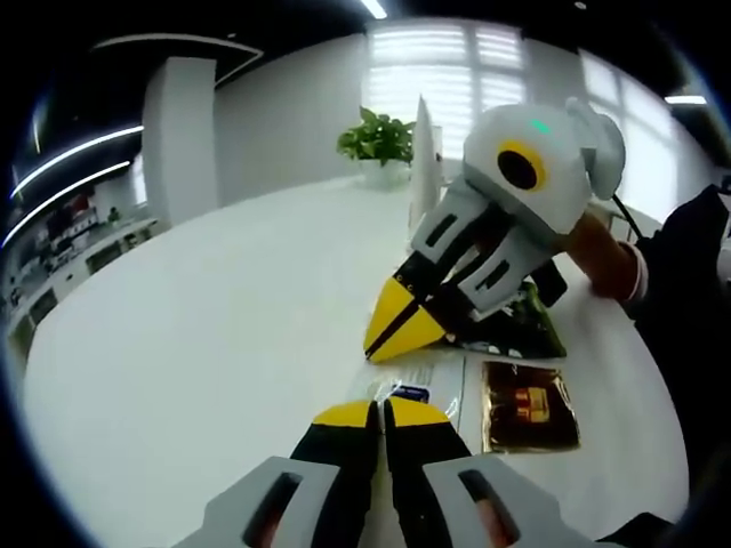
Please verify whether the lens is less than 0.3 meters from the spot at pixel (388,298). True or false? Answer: True
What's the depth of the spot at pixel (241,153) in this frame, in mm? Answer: 2337
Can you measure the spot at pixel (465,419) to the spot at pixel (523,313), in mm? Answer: 120
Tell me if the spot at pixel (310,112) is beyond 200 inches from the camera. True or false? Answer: False
